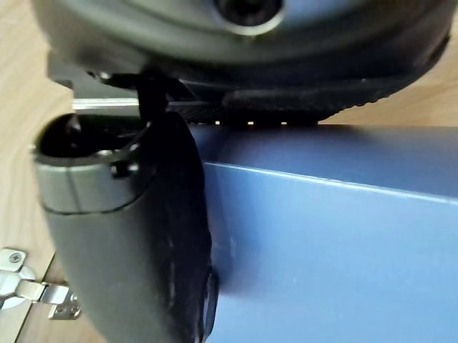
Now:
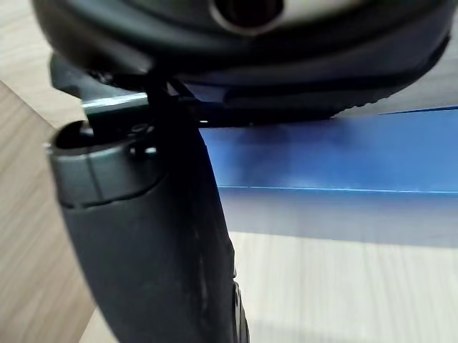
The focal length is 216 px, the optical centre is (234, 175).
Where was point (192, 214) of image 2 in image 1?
on the gripper
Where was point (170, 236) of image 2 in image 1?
on the gripper
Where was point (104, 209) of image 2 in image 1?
on the gripper
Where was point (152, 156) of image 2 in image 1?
on the gripper
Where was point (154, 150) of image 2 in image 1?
on the gripper
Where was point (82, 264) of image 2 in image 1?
on the gripper
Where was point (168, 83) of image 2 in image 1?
on the gripper
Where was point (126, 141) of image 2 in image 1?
on the gripper
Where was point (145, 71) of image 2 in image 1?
on the gripper
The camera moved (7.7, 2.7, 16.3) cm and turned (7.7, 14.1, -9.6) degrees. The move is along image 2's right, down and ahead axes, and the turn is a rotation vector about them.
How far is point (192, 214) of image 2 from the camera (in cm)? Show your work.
Same point in image 1: it moves with the camera, so can't triangulate
Depth by eye ≈ 6.3 cm
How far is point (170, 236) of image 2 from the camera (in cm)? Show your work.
Same point in image 1: it moves with the camera, so can't triangulate
Depth by eye ≈ 5.5 cm
